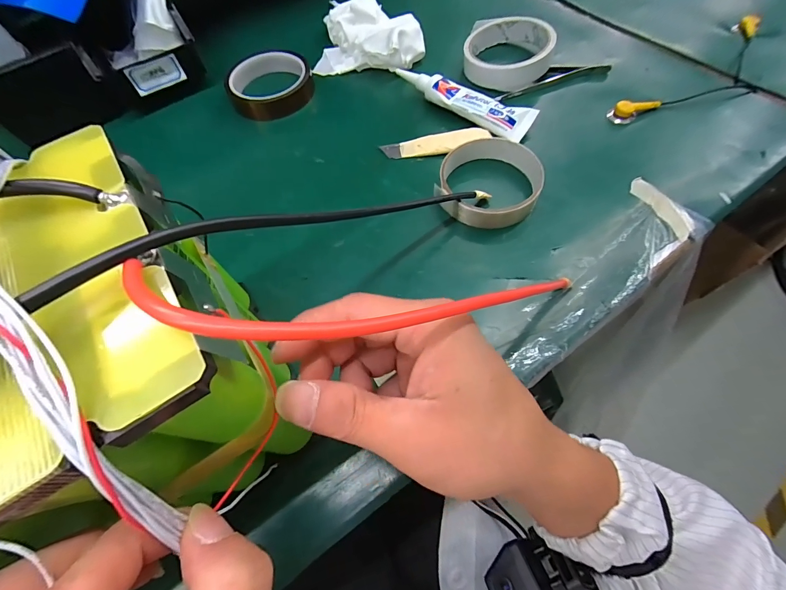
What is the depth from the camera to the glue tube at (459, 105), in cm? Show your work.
Edges: (394, 71), (534, 121)
Physical size across the view ≈ 14.6 cm
Size in the image = sqrt((534 - 394)^2 + (121 - 71)^2) = 149 px
Focal length ≈ 350 px
Distance from the camera = focal length * physical size / size in the image = 350 * 14.6 / 149 = 34.3 cm
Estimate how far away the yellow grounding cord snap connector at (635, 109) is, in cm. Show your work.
Edges: (613, 123), (659, 100)
Physical size across the view ≈ 4.8 cm
Size in the image = sqrt((659 - 613)^2 + (123 - 100)^2) = 51 px
Distance from the camera = focal length * physical size / size in the image = 350 * 4.8 / 51 = 32.9 cm
